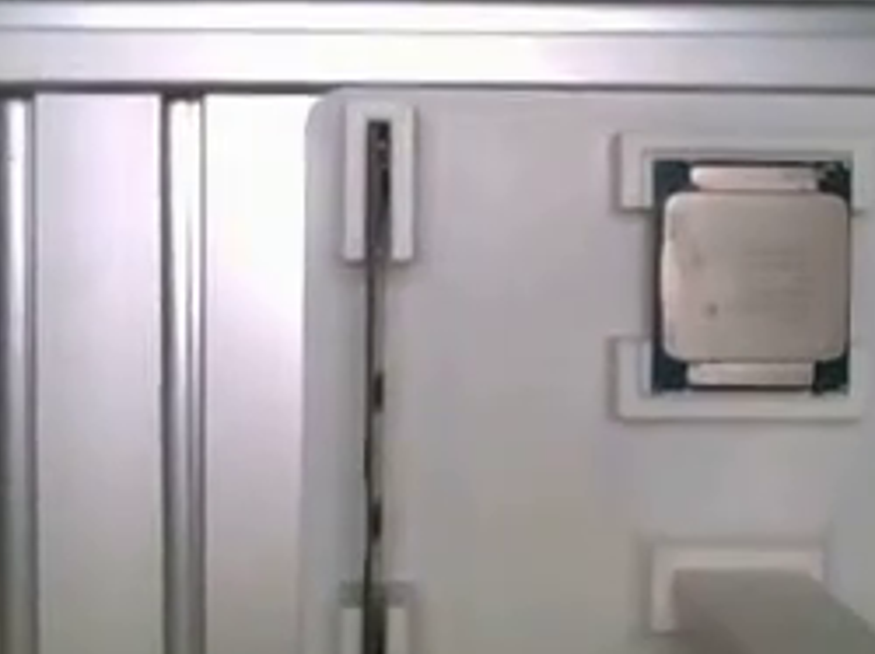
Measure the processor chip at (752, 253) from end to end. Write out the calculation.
Real size ≈ 5.1 cm
Edge pixels: (750, 388), (754, 161)
Size in pixels = √((754 − 750)² + (388 − 161)²) = 227 px
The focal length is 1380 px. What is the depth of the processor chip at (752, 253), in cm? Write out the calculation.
Distance from the camera = focal length × real size ÷ size in pixels = 1380 × 5.1 ÷ 227 = 31.0 cm
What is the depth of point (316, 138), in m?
0.321
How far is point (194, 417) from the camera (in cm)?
32.7
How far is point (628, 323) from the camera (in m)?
0.319
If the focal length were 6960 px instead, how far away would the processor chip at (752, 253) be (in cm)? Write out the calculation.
Distance from the camera = focal length × real size ÷ size in pixels = 6960 × 5.1 ÷ 227 = 156.4 cm
